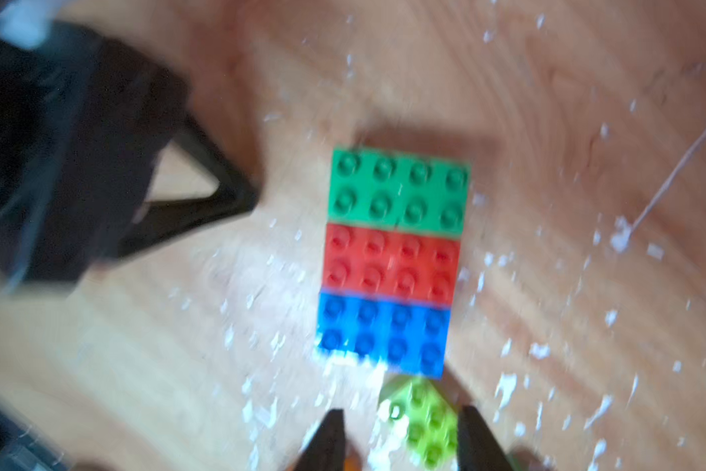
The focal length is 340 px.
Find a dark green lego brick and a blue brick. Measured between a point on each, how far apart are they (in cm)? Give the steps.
Dark green lego brick: at (391, 191), depth ≈ 15.5 cm
Blue brick: at (388, 333), depth ≈ 16.1 cm
Difference in the image plane ≈ 6.2 cm
Depth difference = 16.1 − 15.5 = 0.6 cm
Straight-line distance = √(difference in the image plane² + depth difference²) = √(6.2² + 0.6²) = 6.2 cm
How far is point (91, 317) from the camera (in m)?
0.209
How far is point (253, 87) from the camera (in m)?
0.188
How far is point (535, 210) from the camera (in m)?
0.192
